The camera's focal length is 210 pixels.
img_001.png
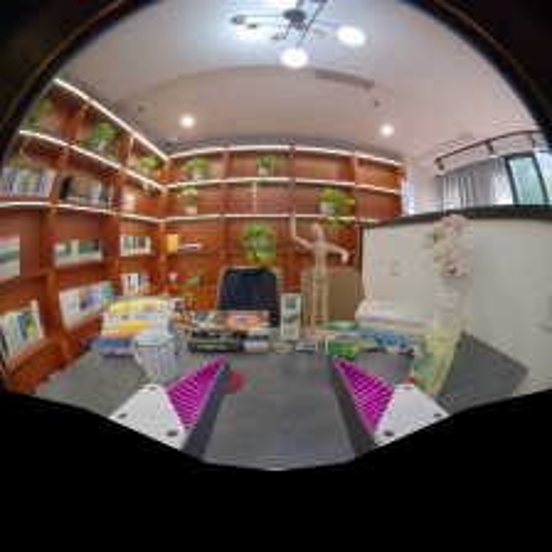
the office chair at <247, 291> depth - 4 feet.
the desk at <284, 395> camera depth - 1 foot.
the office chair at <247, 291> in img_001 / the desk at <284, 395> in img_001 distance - 3 feet.
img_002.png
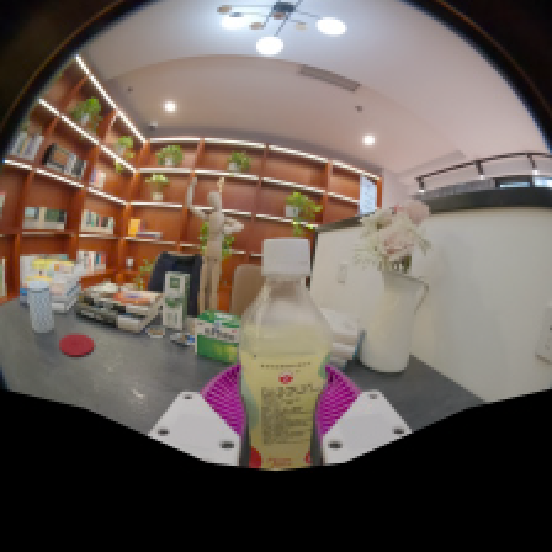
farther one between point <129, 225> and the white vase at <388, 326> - Point <129, 225>.
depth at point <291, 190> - 8 feet.
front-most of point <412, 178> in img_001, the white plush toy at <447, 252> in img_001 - The white plush toy at <447, 252> in img_001.
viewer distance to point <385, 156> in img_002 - 7 feet.
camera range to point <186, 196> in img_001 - 8 feet.
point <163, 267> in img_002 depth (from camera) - 3 feet.
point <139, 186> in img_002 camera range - 7 feet.
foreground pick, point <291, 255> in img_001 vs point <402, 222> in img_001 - Point <402, 222> in img_001.
